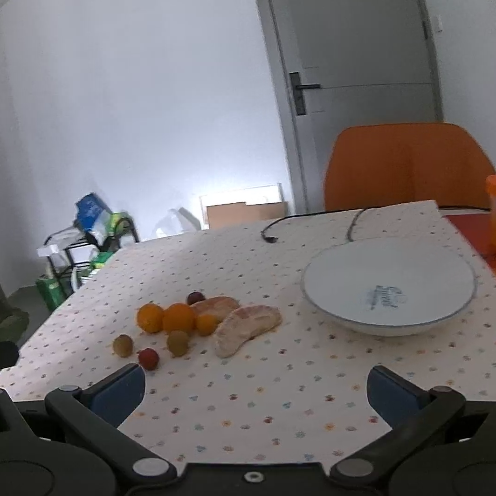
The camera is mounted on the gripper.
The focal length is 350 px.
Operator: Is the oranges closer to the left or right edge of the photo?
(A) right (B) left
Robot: (B)
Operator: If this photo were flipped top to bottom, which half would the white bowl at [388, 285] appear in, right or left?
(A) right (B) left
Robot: (A)
